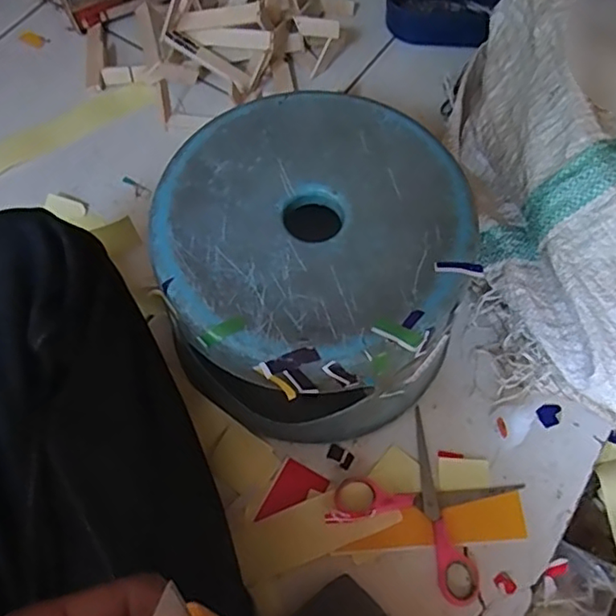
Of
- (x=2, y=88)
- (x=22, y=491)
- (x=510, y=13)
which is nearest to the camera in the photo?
(x=22, y=491)

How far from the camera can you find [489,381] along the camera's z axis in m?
0.525

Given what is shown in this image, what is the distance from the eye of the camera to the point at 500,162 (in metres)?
0.494

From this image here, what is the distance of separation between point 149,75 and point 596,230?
47.9 centimetres

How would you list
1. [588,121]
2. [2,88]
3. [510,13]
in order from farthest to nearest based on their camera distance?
[2,88], [510,13], [588,121]

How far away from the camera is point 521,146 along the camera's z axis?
0.470 metres

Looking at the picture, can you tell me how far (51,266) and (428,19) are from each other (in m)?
0.551

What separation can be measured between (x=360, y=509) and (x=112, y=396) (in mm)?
217

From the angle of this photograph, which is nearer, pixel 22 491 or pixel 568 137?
pixel 22 491

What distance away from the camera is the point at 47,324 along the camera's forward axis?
1.182ft

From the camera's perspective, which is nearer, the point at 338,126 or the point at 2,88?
the point at 338,126

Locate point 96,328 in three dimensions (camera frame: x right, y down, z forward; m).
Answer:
(-0.138, 0.013, 0.386)

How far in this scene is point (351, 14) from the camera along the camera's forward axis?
2.340 feet

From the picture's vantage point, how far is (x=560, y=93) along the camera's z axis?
445 mm

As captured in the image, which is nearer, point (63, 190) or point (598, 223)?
point (598, 223)

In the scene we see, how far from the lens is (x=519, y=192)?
0.473m

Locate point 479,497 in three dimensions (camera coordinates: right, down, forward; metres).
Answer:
(0.141, 0.155, 0.485)

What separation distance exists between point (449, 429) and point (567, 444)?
10.0cm

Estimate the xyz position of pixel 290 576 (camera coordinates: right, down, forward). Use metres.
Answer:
(-0.013, 0.208, 0.458)

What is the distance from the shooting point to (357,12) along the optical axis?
2.352 feet

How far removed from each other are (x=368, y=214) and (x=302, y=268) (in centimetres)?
6.5

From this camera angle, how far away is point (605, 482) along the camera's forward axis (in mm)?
594

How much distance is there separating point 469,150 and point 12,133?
0.485m
